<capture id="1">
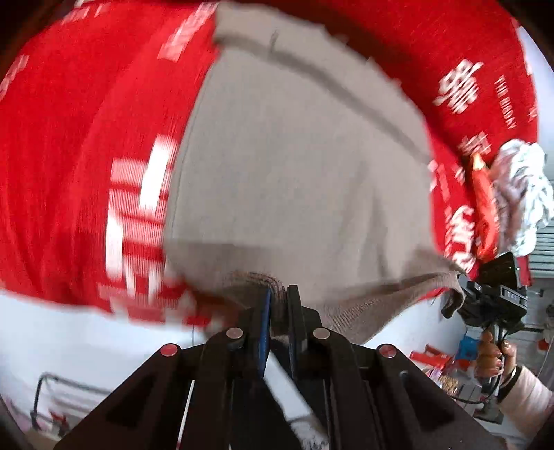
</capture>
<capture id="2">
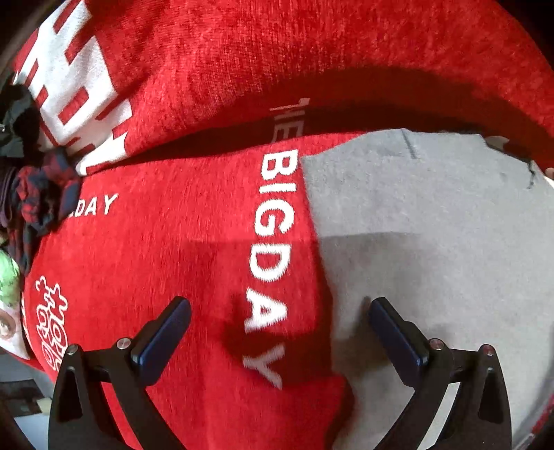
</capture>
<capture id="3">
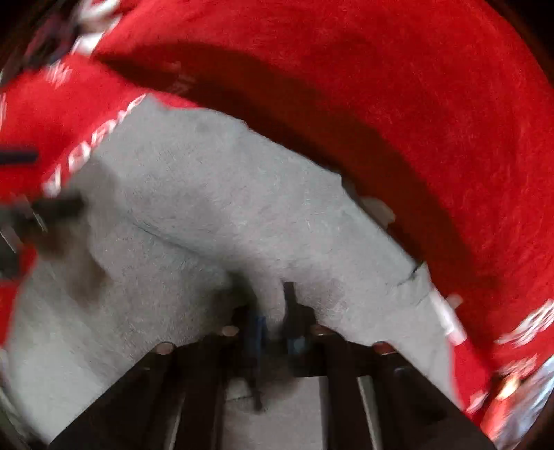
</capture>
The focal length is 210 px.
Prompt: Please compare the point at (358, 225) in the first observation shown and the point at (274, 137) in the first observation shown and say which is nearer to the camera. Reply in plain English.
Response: Of the point at (274, 137) in the first observation shown and the point at (358, 225) in the first observation shown, the one nearer the lens is the point at (274, 137) in the first observation shown.

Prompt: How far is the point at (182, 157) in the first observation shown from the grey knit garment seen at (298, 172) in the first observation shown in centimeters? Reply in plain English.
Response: The direct distance between the point at (182, 157) in the first observation shown and the grey knit garment seen at (298, 172) in the first observation shown works out to 9.3 cm.

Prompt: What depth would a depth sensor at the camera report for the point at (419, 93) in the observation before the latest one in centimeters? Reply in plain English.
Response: The point at (419, 93) in the observation before the latest one sits 11.2 cm from the camera.

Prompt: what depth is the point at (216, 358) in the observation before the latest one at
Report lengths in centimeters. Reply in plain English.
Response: From the lens, the point at (216, 358) in the observation before the latest one is about 14.1 cm away.

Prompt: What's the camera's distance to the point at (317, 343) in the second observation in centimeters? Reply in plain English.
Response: From the lens, the point at (317, 343) in the second observation is about 12.4 cm away.

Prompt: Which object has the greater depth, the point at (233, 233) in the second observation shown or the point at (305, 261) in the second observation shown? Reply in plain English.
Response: For the point at (233, 233) in the second observation shown versus the point at (305, 261) in the second observation shown, the deeper object is the point at (233, 233) in the second observation shown.

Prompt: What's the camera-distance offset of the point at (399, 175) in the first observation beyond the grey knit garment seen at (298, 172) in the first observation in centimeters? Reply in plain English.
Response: The point at (399, 175) in the first observation is more remote from the camera than the grey knit garment seen at (298, 172) in the first observation by 8.1 cm.

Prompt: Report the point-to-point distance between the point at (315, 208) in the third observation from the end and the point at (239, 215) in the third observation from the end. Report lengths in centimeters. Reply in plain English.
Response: In the real scene, the point at (315, 208) in the third observation from the end and the point at (239, 215) in the third observation from the end are separated by 6.4 cm, point to point.

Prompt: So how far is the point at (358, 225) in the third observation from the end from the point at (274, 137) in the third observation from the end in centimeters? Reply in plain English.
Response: The 3D distance between the point at (358, 225) in the third observation from the end and the point at (274, 137) in the third observation from the end comes to 11.4 cm.

